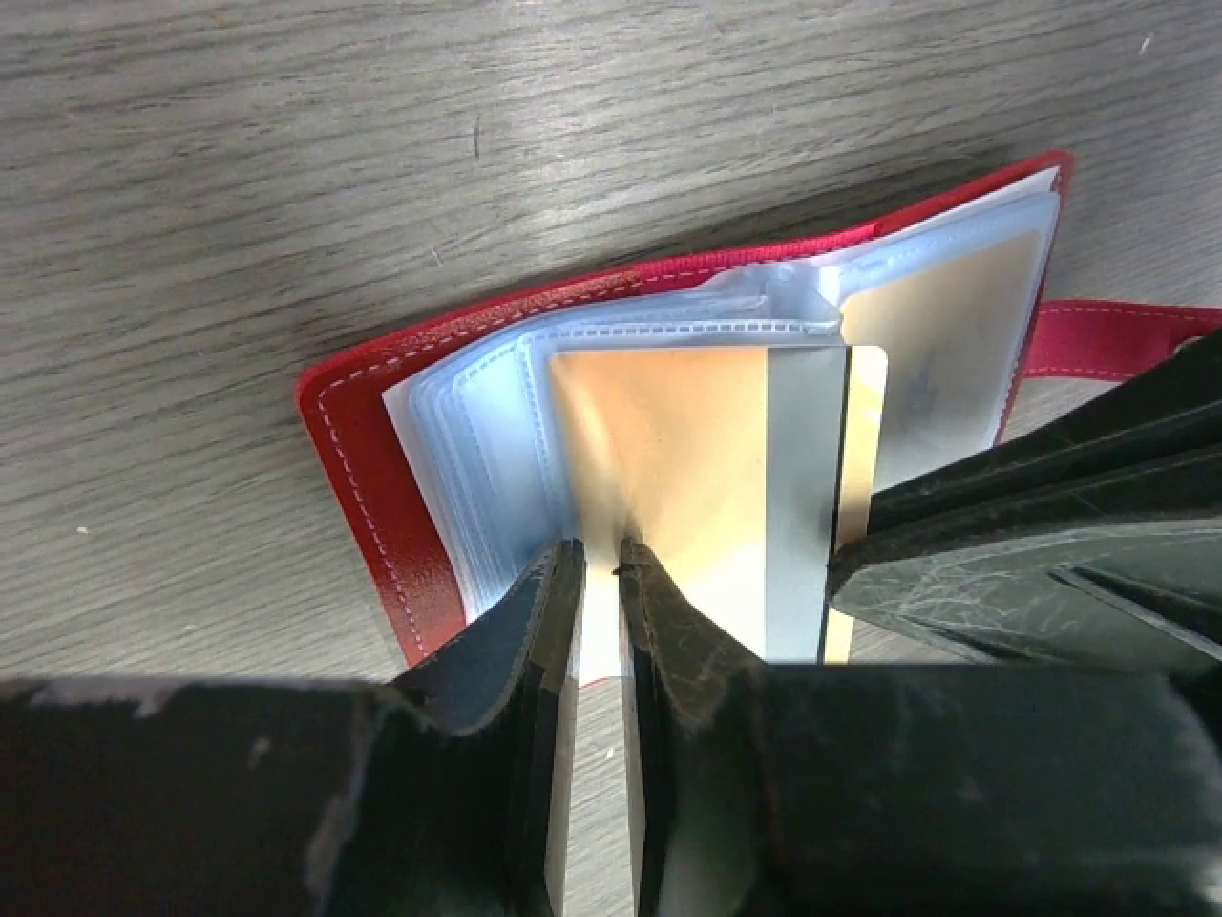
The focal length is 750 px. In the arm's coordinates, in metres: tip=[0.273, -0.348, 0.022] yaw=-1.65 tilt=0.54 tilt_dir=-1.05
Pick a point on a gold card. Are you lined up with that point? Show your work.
Gold card: at (707, 453)
Going straight down, the gripper lands at: (575, 526)
Offset right in the image ≈ 0.018 m
Offset up in the image ≈ 0.024 m
Image right, in the arm's axes = (cos(yaw), sin(yaw)) = (cos(-1.65), sin(-1.65)) = (-0.079, -0.997)
Image up, in the arm's axes = (-sin(yaw), cos(yaw)) = (0.997, -0.079)
Move = offset right × image right + offset up × image up = 0.018 × (-0.079, -0.997) + 0.024 × (0.997, -0.079) = (0.023, -0.020) m
Goal = tip + move = (0.273, -0.348) + (0.023, -0.020) = (0.296, -0.368) m
Distance to move = √(0.023² + (-0.020)²) = 0.030 m
Lined up (within 0.02 m)? 0.030 ≥ 0.02, so no
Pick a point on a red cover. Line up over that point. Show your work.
Red cover: at (1083, 339)
Going straight down, the gripper lands at: (575, 526)
Offset right in the image ≈ 0.125 m
Offset up in the image ≈ 0.025 m
Image right, in the arm's axes = (cos(yaw), sin(yaw)) = (cos(-1.65), sin(-1.65)) = (-0.079, -0.997)
Image up, in the arm's axes = (-sin(yaw), cos(yaw)) = (0.997, -0.079)
Move = offset right × image right + offset up × image up = 0.125 × (-0.079, -0.997) + 0.025 × (0.997, -0.079) = (0.015, -0.127) m
Goal = tip + move = (0.273, -0.348) + (0.015, -0.127) = (0.288, -0.475) m
Distance to move = √(0.015² + (-0.127)²) = 0.128 m
Lined up before moving (within 0.02 m)? 0.128 ≥ 0.02, so no
